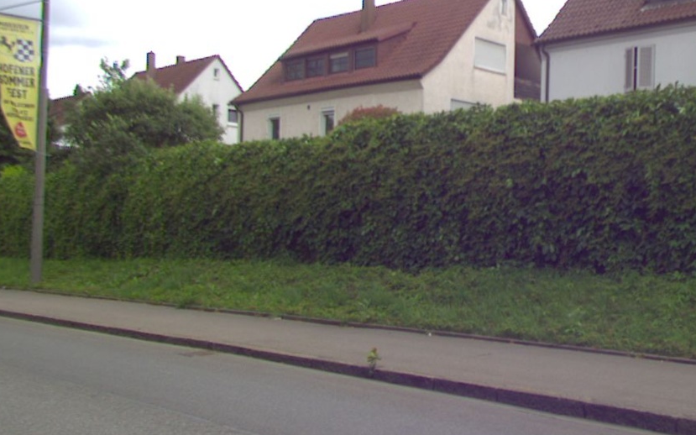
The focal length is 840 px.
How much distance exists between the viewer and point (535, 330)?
1110 centimetres

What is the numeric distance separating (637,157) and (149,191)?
50.6 ft

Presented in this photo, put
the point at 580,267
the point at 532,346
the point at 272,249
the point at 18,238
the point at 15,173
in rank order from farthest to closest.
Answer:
the point at 15,173 → the point at 18,238 → the point at 272,249 → the point at 580,267 → the point at 532,346

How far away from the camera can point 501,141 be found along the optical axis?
1424 cm

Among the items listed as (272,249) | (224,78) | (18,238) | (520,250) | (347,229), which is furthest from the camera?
(224,78)

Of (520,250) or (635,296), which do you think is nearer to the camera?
(635,296)

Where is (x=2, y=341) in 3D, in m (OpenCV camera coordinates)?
(-5.29, 1.88, 14.17)

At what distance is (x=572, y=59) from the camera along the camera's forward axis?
26.4 meters

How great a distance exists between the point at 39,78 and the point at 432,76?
1368 cm

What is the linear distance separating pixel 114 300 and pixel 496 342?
11817 millimetres

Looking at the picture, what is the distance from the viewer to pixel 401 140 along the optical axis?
1646 cm

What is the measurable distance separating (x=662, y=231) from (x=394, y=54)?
24614 mm

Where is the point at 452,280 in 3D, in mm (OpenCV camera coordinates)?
(1800, 1050, 14280)

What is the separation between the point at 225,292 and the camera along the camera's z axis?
18.5 m

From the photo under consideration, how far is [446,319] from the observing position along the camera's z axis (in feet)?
40.7

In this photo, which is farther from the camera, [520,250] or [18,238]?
[18,238]

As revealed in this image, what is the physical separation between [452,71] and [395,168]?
57.3ft

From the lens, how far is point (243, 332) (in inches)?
530

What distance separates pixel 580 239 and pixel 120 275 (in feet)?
46.8

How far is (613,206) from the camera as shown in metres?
12.4

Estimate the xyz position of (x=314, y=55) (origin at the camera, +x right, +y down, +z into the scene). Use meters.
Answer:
(-1.40, -7.03, 38.08)

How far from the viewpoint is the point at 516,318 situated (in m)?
11.8

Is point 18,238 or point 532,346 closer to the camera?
point 532,346
